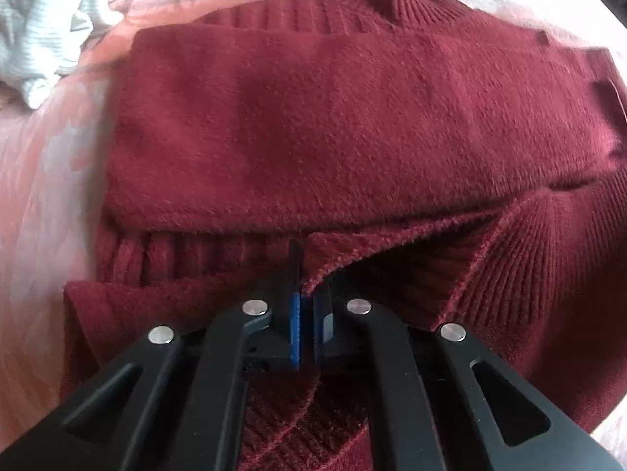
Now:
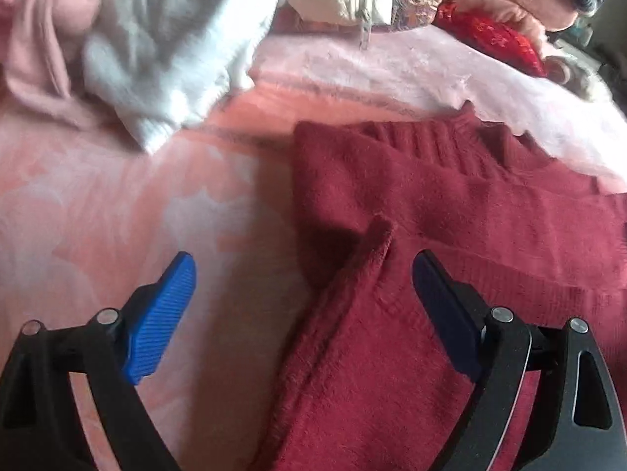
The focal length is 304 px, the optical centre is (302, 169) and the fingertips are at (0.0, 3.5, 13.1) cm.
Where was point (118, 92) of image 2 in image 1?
[3, 68]
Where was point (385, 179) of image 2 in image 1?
[207, 58]
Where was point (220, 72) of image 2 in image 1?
[79, 19]
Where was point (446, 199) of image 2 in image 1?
[279, 61]
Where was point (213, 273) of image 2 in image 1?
[66, 191]
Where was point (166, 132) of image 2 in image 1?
[41, 85]
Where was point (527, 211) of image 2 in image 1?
[411, 59]
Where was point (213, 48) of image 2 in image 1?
[51, 1]
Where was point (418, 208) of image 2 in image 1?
[241, 77]
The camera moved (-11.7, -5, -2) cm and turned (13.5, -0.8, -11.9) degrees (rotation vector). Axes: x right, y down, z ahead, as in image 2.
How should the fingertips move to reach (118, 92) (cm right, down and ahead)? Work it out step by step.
In image 1: (3, 68)
Lens distortion: too large to triangulate
Depth by eye ≈ 23.6 cm
Right of the camera ≈ -17.0 cm
Down from the camera ≈ -7.0 cm
From the fingertips = (right, down, depth) − fingertips = (-17.0, -7.0, 23.6) − (0.0, 3.5, 13.1) = (-17.0, -10.5, 10.5) cm
If I closed now, would that point be between the fingertips? no
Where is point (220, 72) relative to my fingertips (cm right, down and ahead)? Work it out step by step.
In image 1: (79, 19)
Lens distortion: too large to triangulate
Depth by eye ≈ 25.5 cm
Right of the camera ≈ -7.3 cm
Down from the camera ≈ -8.6 cm
From the fingertips = (right, down, depth) − fingertips = (-7.3, -8.6, 25.5) − (0.0, 3.5, 13.1) = (-7.3, -12.1, 12.4) cm
If I closed now, would that point be between the fingertips? no
